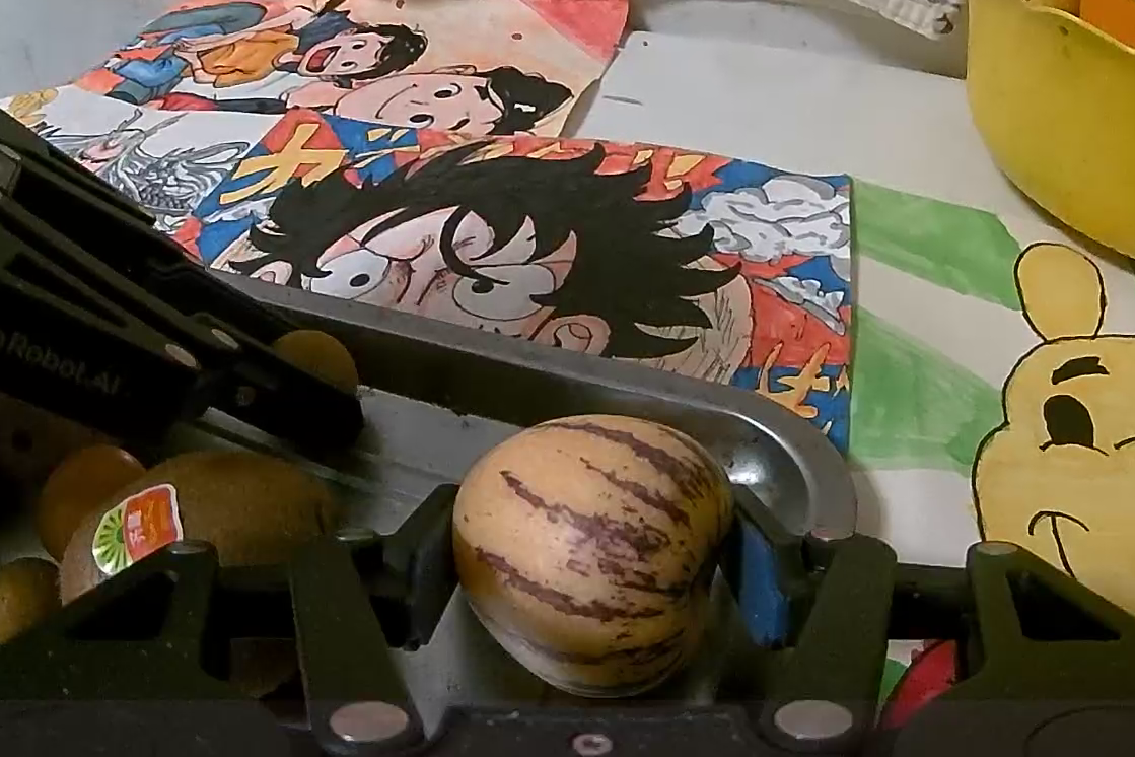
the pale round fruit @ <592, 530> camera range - 0.110 m
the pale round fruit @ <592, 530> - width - 0.043 m
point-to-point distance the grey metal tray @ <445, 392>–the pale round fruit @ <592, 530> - 0.108 m
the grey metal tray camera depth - 0.209 m
